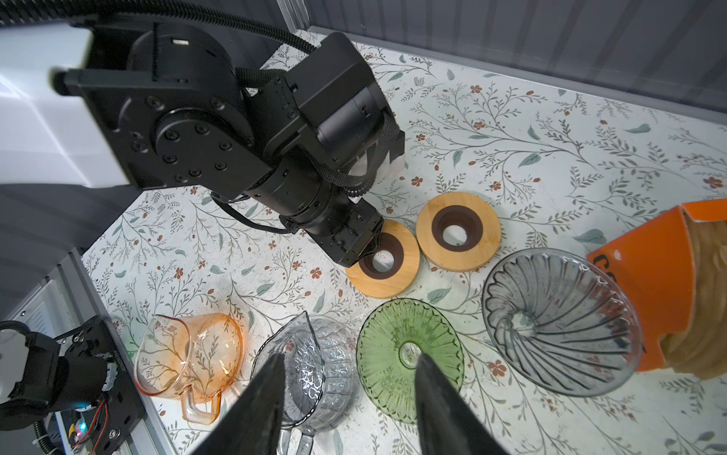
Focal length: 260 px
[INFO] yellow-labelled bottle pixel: no yellow-labelled bottle in view
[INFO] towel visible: NO
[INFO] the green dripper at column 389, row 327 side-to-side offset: right by 44 millimeters
